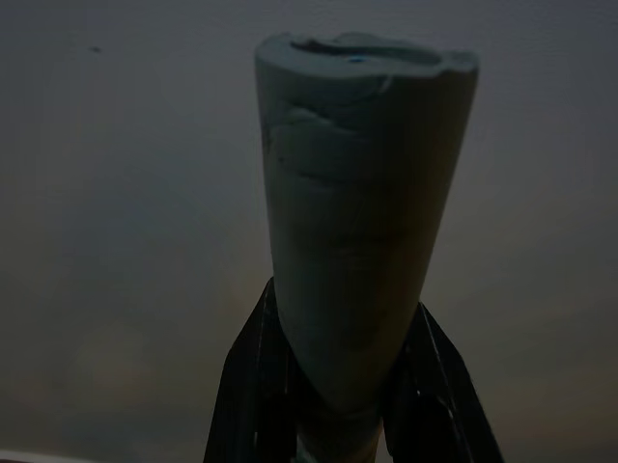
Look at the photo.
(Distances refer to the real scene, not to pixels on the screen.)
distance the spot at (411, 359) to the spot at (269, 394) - 2.4 centimeters.
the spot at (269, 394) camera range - 6.1 centimeters.
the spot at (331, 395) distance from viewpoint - 7.0 centimeters.
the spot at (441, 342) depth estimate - 7.2 centimeters.
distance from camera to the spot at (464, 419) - 6.0 centimeters.
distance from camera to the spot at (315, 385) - 6.9 centimeters.
